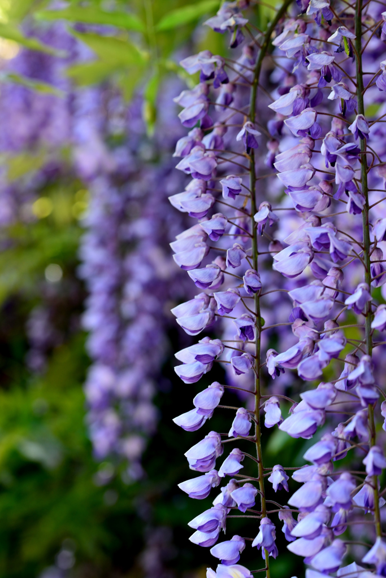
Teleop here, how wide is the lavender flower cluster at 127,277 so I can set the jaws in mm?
~94 mm

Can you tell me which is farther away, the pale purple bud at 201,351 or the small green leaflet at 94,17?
the small green leaflet

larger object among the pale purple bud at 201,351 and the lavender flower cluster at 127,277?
the lavender flower cluster

